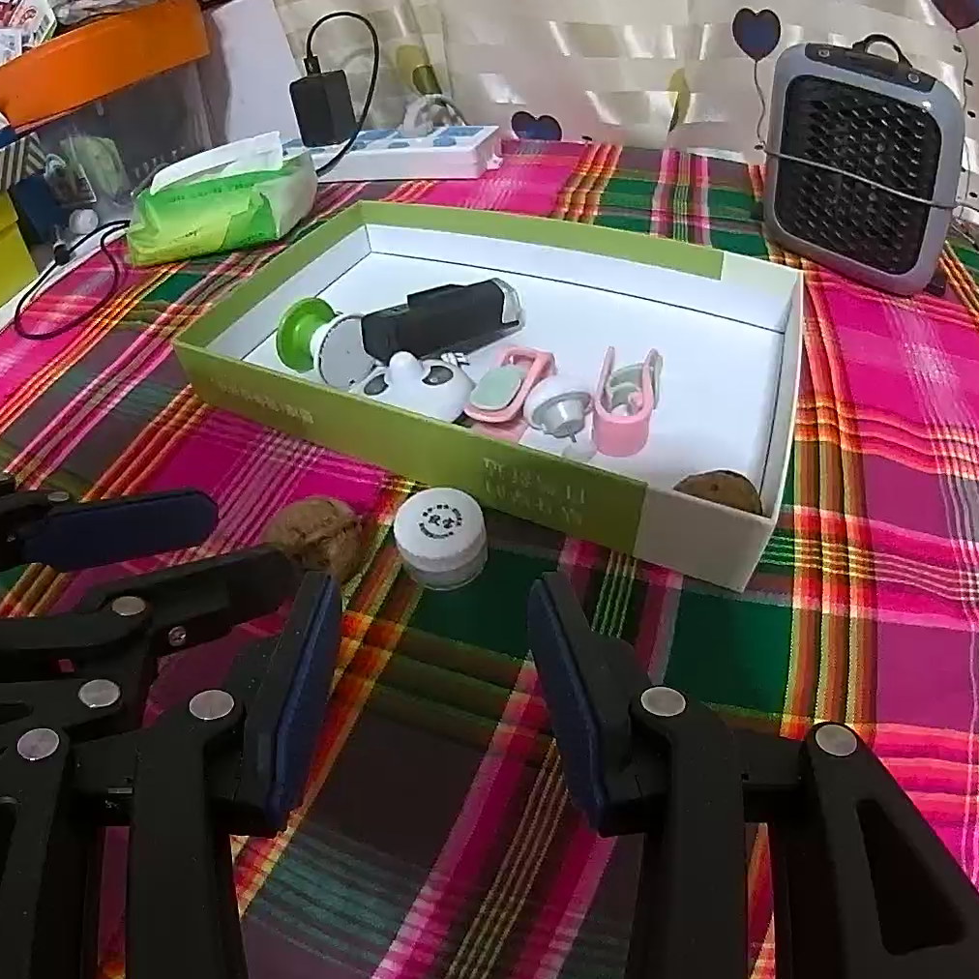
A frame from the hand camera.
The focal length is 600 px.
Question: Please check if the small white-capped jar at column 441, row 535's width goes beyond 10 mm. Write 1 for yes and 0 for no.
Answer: 1

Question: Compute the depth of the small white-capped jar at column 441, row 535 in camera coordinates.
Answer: approx. 6.7 in

